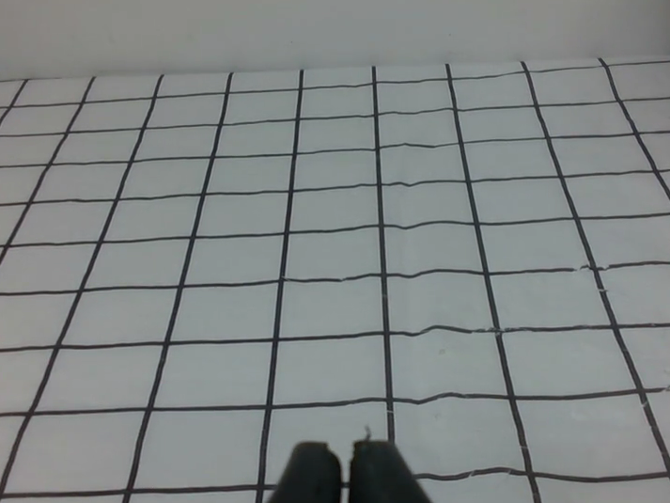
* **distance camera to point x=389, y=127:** 49.5 cm
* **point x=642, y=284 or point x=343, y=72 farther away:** point x=343, y=72
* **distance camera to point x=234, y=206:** 43.7 cm
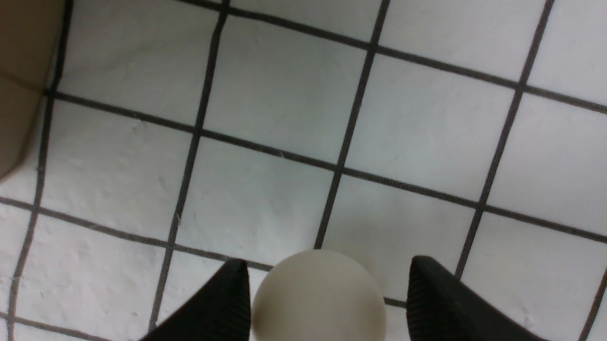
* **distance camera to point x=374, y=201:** 14.5 cm
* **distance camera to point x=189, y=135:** 14.3 cm
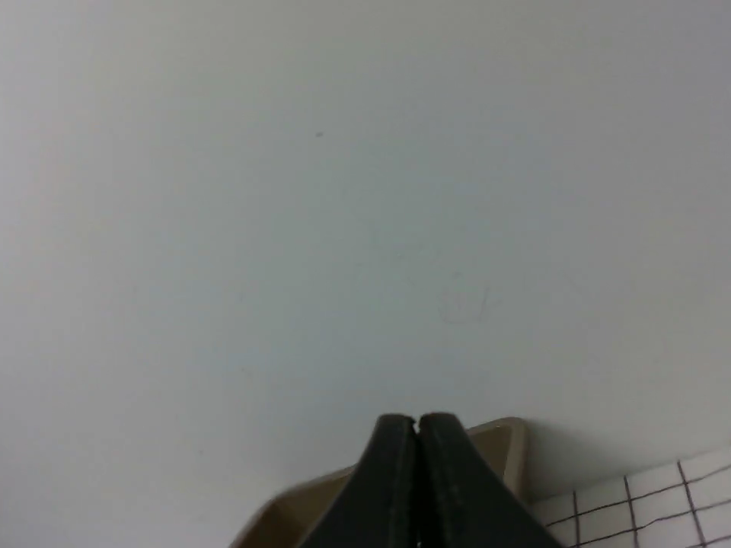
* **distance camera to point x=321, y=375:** 67.8 cm
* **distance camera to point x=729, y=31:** 48.7 cm
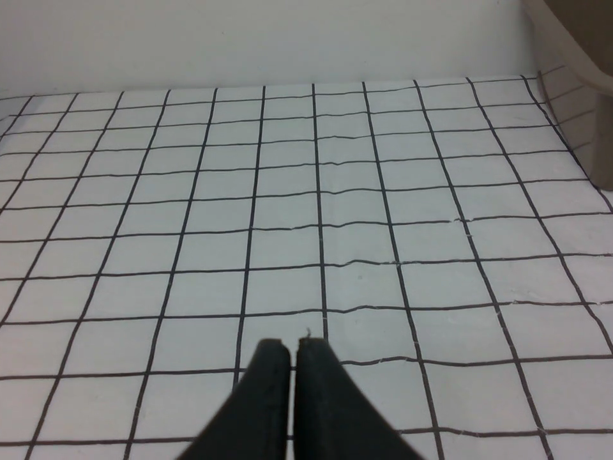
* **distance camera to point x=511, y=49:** 53.3 cm
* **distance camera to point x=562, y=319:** 31.3 cm
